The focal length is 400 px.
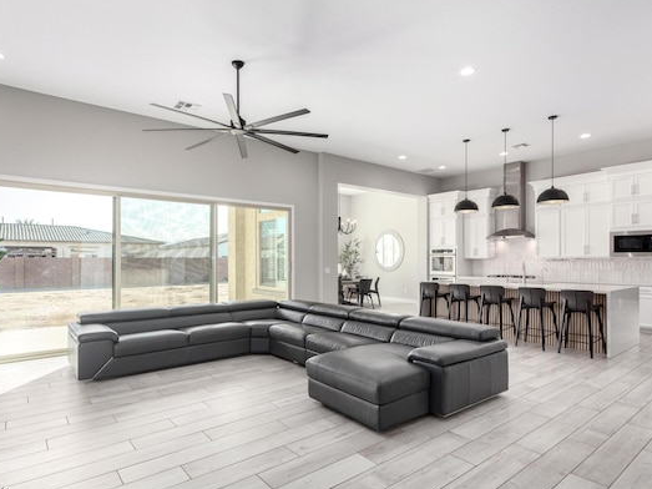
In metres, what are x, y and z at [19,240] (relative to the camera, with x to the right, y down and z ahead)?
(-3.96, -0.06, 5.10)

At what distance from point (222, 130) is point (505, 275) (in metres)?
7.31

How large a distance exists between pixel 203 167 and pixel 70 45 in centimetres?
277

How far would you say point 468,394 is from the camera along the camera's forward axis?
3377 millimetres

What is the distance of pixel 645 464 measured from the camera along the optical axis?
255cm

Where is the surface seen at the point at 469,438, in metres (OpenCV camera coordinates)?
(1.04, 1.41, 2.89)

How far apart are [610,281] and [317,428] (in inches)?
283

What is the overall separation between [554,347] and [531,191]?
4.08m

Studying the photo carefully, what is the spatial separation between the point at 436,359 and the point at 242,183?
495 cm

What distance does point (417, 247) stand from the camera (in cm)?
1147

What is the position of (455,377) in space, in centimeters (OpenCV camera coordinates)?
(106, 109, 326)

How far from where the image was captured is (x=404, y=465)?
2.51 meters

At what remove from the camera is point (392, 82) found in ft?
15.8

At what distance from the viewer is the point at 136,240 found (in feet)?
19.8

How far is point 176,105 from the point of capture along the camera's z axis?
5556 millimetres

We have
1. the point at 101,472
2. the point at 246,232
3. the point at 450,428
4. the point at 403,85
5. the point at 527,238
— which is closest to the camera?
the point at 101,472

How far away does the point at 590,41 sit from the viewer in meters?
3.89

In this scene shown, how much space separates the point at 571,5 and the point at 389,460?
3.81 m

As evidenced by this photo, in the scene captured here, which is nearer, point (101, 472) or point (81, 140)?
point (101, 472)

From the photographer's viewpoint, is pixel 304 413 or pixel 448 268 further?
pixel 448 268

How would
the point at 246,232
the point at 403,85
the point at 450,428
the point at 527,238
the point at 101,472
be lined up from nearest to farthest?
the point at 101,472 → the point at 450,428 → the point at 403,85 → the point at 246,232 → the point at 527,238

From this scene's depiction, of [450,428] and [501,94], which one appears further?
[501,94]

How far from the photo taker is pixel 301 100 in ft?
17.7
